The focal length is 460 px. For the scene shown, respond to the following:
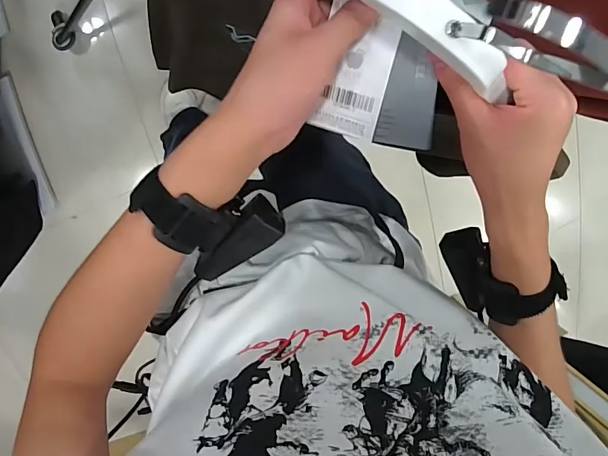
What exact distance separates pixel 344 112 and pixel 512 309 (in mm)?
182

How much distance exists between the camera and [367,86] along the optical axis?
273 millimetres

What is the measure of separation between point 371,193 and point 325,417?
1.145 ft

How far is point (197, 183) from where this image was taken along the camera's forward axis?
0.267 m

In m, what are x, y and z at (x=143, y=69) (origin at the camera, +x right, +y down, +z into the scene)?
(-0.430, -0.413, 1.107)

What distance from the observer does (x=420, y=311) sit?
0.320 m

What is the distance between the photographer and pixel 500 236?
273 millimetres

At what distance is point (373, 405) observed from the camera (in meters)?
0.247

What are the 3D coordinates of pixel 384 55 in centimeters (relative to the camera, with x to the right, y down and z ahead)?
(4.8, -10.6, 26.2)

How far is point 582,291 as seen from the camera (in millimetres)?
2195

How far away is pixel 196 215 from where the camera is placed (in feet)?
0.884

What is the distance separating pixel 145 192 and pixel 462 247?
235 millimetres

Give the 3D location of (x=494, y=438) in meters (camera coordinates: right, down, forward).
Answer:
(0.098, 0.113, 0.209)

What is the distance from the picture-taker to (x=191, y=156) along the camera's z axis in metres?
0.259

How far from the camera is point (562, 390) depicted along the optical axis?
317 mm
